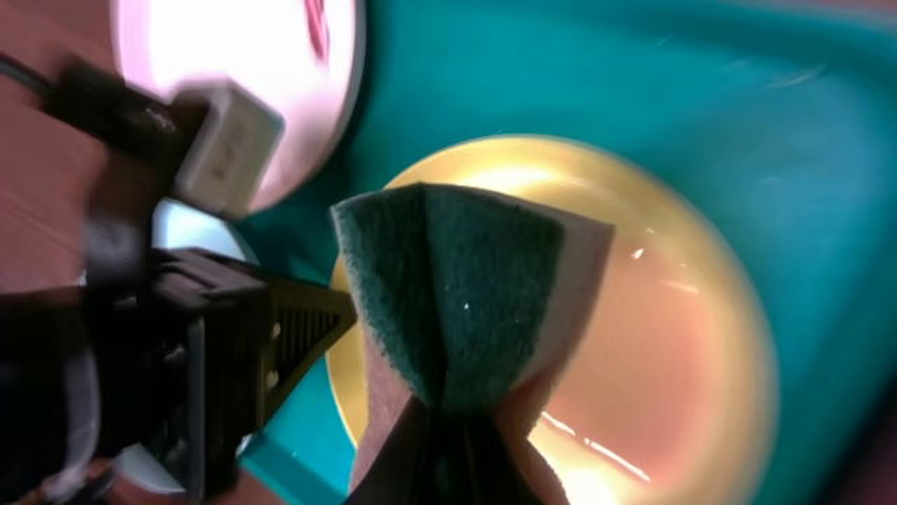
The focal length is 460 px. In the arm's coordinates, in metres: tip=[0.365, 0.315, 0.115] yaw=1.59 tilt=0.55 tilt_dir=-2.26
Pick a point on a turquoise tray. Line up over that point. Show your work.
Turquoise tray: pixel (736, 96)
Where the gripper would land: (557, 311)
Gap right in the picture ≈ 0.064 m
Gap up in the picture ≈ 0.086 m
Picture right, in the arm's axes = (cos(yaw), sin(yaw)) = (cos(1.59), sin(1.59)) = (-0.019, 1.000)
Picture up, in the arm's axes = (-sin(yaw), cos(yaw)) = (-1.000, -0.019)
Move = gap right * picture right + gap up * picture up = 0.064 * (-0.019, 1.000) + 0.086 * (-1.000, -0.019) = (-0.087, 0.062) m
New position = tip + move = (0.365, 0.315) + (-0.087, 0.062) = (0.278, 0.377) m
Distance to move = sqrt((-0.087)^2 + 0.062^2) = 0.107 m
Lined up already (within 0.02 m)? 0.107 >= 0.02, so no
